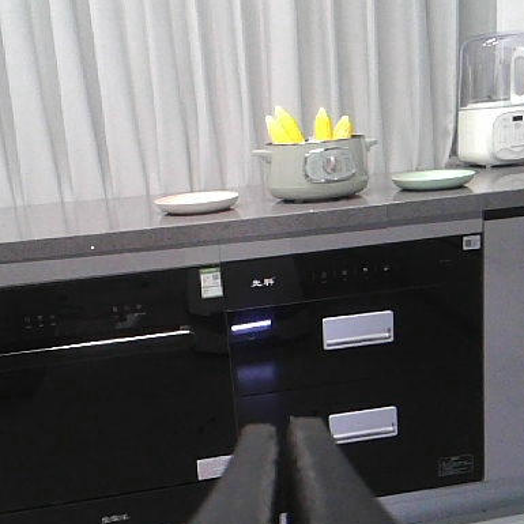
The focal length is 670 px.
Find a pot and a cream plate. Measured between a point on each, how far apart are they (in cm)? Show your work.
Pot: pixel (313, 169), depth ≈ 148.3 cm
Cream plate: pixel (199, 202), depth ≈ 151.7 cm
Gap in the image plane ≈ 26.4 cm
Depth gap = 151.7 − 148.3 = 3.4 cm
Total distance = √(gap in the image plane² + depth gap²) = √(26.4² + 3.4²) = 26.6 cm
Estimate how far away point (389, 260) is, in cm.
148.2
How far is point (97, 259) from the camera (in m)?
1.381
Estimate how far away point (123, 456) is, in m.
1.499
